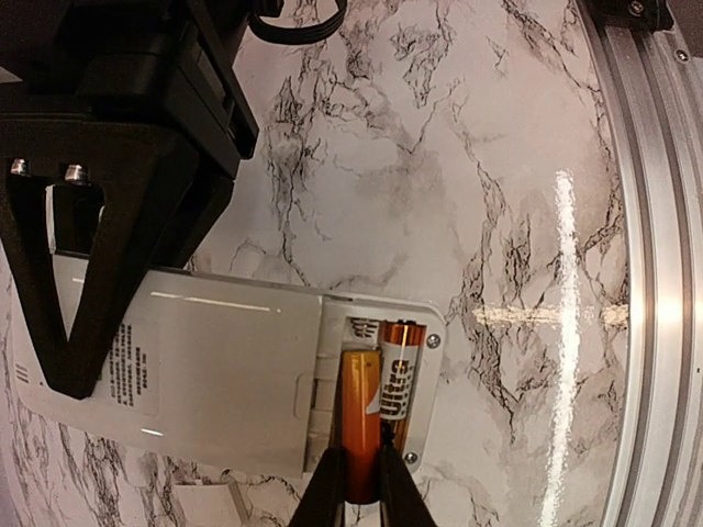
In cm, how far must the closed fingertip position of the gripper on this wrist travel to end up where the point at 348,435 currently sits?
1.4

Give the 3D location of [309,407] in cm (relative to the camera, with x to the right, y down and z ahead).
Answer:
(-1.3, 3.6, 9.2)

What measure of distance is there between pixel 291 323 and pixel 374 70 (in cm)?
19.8

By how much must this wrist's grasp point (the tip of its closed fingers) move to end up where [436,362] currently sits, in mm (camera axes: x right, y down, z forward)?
(20, -28, 4)

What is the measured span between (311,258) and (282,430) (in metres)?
0.14

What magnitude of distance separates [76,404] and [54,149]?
0.241 feet

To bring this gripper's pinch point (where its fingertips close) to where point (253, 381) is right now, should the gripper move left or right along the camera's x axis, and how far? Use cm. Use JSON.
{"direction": "left", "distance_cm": 2.8}

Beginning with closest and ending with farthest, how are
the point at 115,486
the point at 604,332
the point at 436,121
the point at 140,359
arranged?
the point at 140,359 → the point at 604,332 → the point at 436,121 → the point at 115,486

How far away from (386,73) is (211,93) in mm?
174

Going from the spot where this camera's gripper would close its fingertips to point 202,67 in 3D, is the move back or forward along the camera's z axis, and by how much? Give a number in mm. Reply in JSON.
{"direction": "back", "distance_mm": 22}

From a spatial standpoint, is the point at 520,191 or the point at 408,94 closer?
the point at 520,191

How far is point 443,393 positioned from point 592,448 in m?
0.10

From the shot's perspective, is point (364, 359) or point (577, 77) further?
point (577, 77)

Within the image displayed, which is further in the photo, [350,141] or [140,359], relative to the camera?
[350,141]

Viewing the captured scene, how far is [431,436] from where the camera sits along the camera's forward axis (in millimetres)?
190

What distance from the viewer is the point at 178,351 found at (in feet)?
0.29

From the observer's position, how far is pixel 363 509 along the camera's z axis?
7.66 inches

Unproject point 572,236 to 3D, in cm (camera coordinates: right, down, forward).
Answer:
(11.8, -1.9, 18.0)

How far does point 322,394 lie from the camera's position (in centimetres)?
9.3

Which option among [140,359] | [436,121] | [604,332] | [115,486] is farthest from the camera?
[115,486]

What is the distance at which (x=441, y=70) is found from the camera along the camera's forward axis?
0.688 feet

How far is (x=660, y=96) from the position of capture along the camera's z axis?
16.8 centimetres

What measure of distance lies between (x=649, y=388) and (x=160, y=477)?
34.6 centimetres

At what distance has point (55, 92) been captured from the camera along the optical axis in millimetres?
60

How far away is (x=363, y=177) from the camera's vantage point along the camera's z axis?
216 mm

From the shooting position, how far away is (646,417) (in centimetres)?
15.6

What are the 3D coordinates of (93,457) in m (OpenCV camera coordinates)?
(-0.252, 0.177, 0.261)
